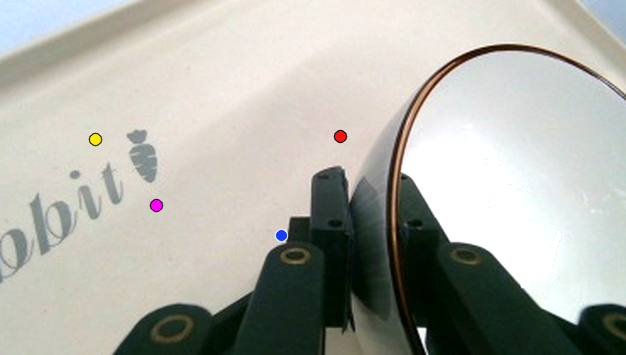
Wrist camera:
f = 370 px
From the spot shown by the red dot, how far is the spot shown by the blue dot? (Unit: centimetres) 5.0
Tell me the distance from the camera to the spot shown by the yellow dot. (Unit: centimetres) 12.8
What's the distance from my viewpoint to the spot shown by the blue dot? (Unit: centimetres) 13.4
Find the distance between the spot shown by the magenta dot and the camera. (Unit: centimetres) 12.6
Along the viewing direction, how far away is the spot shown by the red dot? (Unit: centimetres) 15.5
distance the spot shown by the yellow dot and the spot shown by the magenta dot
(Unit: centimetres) 3.1
